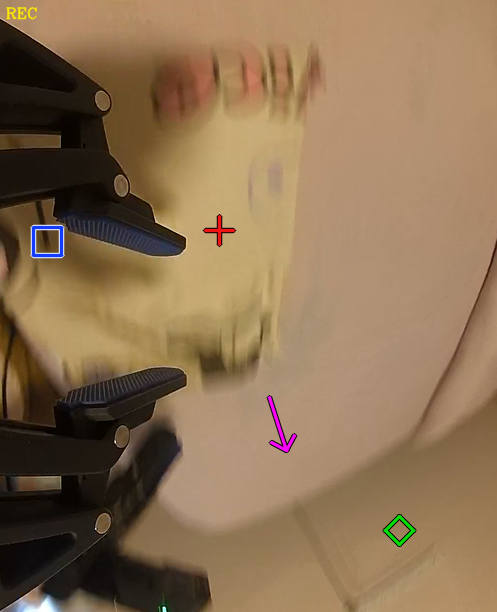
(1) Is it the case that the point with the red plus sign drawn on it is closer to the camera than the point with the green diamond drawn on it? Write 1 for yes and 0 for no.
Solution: 1
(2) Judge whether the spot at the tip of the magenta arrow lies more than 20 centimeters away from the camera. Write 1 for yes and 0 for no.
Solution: 1
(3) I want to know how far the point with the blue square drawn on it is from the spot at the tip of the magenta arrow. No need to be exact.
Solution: 43 centimeters
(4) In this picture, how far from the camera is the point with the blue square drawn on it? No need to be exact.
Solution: 15 centimeters
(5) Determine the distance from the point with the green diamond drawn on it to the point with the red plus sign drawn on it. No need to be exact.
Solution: 111 centimeters
